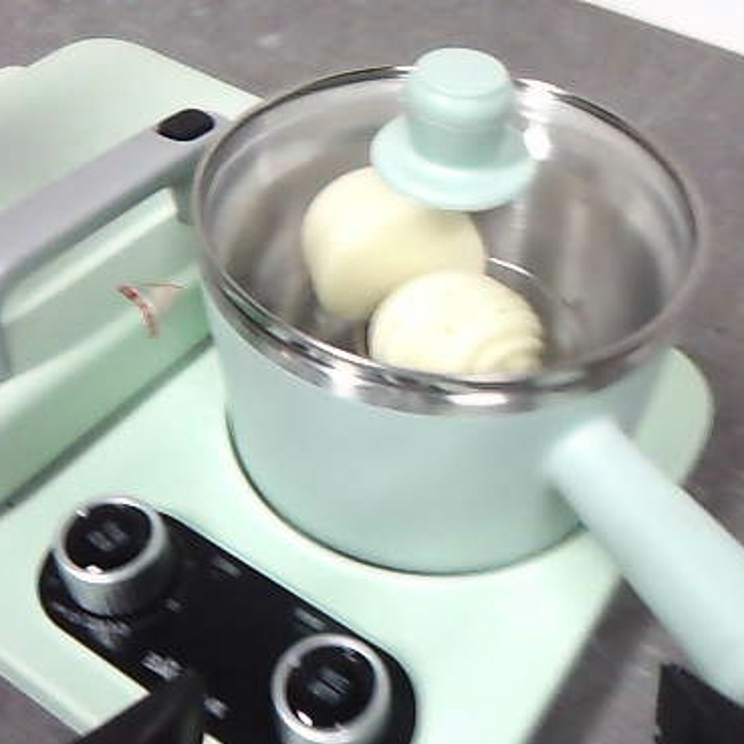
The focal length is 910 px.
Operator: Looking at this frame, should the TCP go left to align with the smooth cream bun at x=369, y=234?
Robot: yep
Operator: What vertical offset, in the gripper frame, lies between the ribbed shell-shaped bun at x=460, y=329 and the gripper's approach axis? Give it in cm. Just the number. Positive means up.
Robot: 1.3
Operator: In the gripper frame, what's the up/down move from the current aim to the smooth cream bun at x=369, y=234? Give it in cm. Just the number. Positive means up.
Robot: 3.8
